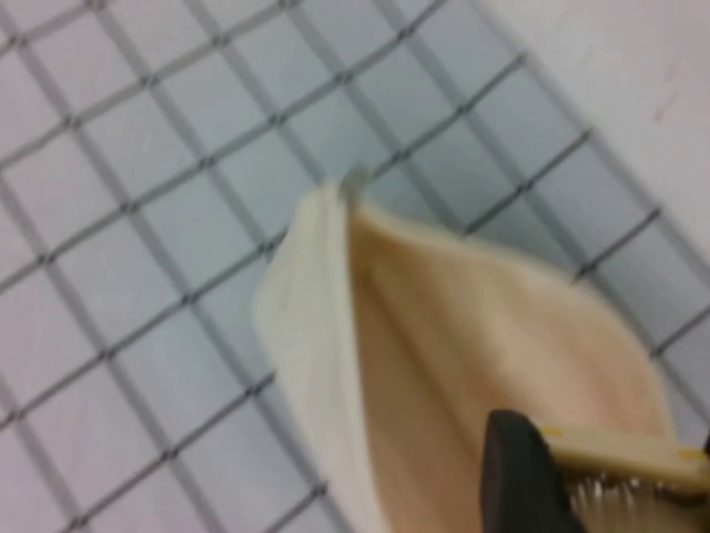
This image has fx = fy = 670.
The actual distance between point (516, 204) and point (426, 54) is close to 9.6 cm.
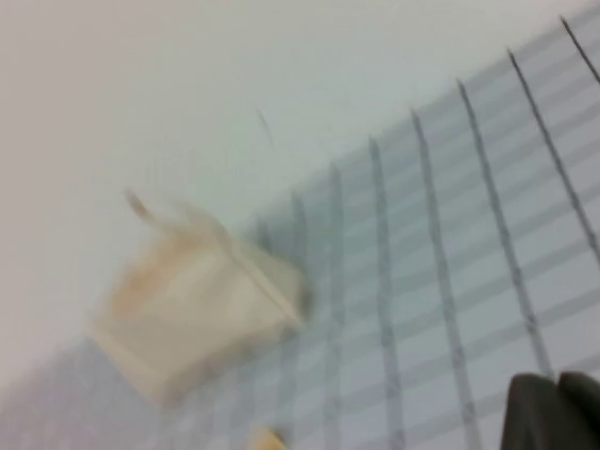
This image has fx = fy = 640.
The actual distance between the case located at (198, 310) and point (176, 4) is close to 26.9 cm.
